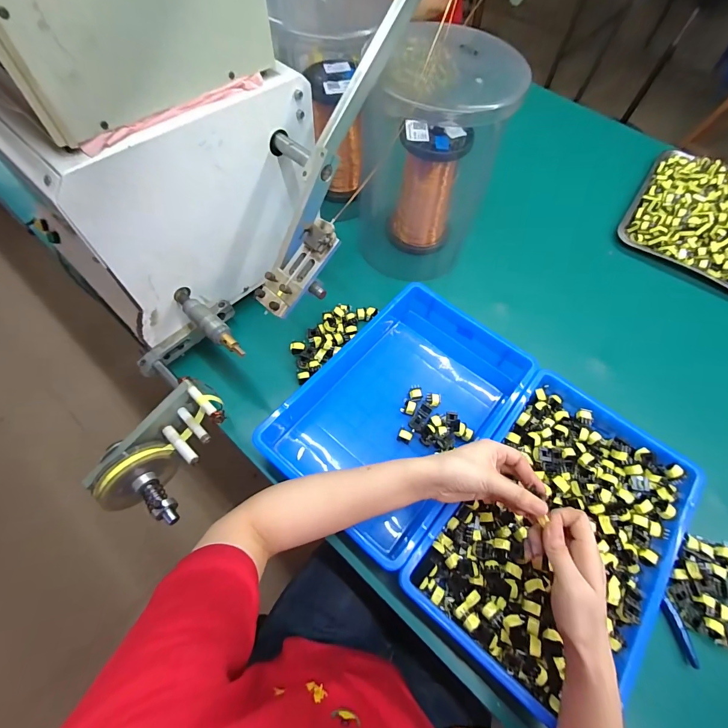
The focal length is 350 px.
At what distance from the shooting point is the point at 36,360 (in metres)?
1.210

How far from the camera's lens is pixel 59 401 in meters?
1.218

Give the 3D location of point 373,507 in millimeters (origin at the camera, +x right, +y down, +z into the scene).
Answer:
(10, 154, 378)

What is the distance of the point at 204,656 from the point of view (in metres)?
0.217

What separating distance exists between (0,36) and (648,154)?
1157mm

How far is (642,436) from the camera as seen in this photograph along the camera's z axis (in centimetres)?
49.0

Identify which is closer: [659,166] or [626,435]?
[626,435]

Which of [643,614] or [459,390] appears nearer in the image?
[643,614]

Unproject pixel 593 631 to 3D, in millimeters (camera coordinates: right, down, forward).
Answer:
(197, 230, 297)

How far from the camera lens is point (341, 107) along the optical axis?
42.0 centimetres

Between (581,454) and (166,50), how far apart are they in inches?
25.58

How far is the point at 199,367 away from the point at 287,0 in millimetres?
709

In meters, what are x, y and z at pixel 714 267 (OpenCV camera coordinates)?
(0.669, -0.183, 0.671)

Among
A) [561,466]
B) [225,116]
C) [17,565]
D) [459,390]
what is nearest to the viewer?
[225,116]

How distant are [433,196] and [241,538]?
612 millimetres

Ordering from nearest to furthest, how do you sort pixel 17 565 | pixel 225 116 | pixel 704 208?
pixel 225 116
pixel 704 208
pixel 17 565

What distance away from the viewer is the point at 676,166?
2.564 feet

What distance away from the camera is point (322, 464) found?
517mm

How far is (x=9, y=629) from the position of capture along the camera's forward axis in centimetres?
109.5

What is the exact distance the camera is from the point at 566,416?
0.515 m

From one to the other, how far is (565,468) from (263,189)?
55.9 cm

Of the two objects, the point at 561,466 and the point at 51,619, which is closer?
the point at 561,466

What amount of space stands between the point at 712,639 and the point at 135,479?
0.742 meters
